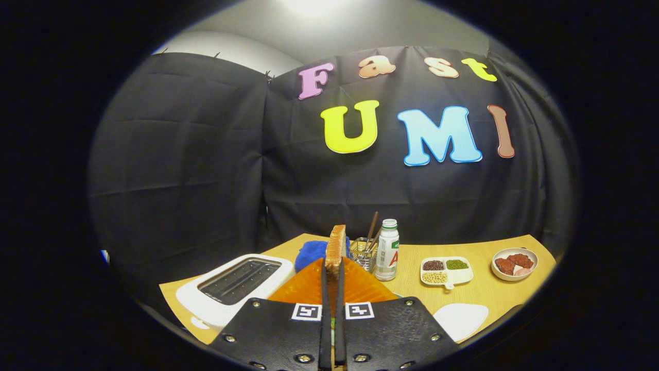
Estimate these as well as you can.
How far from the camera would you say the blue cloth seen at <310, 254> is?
Roughly 516 millimeters.
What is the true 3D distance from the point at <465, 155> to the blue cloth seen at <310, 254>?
Roughly 775 millimeters.
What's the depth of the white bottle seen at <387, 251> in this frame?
Roughly 398 millimeters.
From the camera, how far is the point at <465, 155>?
Roughly 556 millimeters.
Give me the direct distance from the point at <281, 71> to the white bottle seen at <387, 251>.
Roughly 1630 millimeters.
